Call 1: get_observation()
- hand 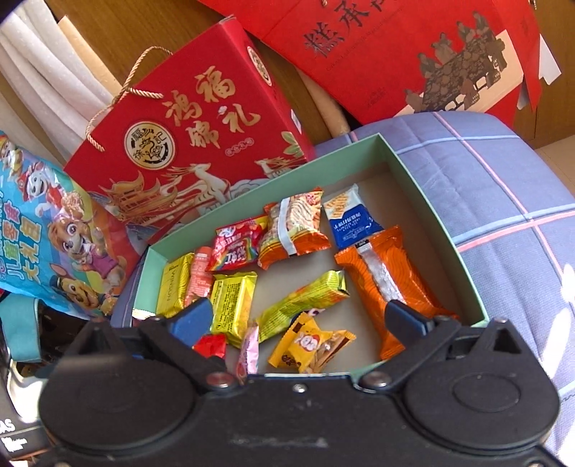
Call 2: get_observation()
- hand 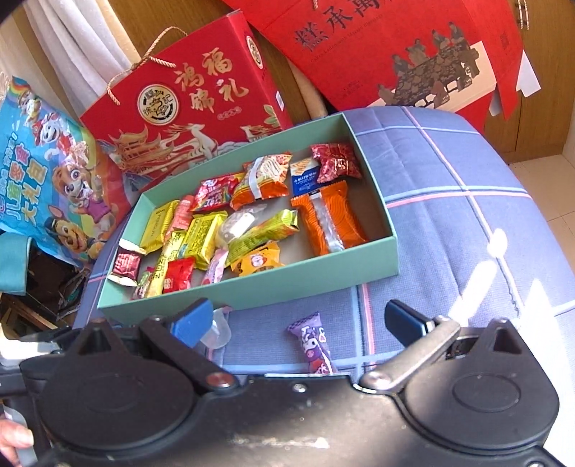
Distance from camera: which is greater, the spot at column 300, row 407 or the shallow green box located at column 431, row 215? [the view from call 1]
the shallow green box located at column 431, row 215

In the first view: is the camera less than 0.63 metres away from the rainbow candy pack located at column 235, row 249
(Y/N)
Y

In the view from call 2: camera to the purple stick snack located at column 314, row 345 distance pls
approx. 0.208 metres

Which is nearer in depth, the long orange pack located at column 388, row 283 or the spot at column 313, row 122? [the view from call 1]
the long orange pack located at column 388, row 283

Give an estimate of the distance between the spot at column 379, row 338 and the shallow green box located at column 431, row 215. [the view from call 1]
approx. 0.113 metres

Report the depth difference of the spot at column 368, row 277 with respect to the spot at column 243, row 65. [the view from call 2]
approx. -0.061 metres

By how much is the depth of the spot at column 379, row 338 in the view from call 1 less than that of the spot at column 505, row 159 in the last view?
0.595 metres

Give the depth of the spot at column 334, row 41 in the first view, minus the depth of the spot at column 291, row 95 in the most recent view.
-0.163 metres

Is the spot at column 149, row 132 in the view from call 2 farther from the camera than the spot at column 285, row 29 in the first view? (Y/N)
Y

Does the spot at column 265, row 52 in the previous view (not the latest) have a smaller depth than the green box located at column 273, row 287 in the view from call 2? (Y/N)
N

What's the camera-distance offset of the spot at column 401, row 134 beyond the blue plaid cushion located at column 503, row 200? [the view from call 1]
approx. 0.129 metres

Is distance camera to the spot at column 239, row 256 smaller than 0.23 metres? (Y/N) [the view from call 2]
N

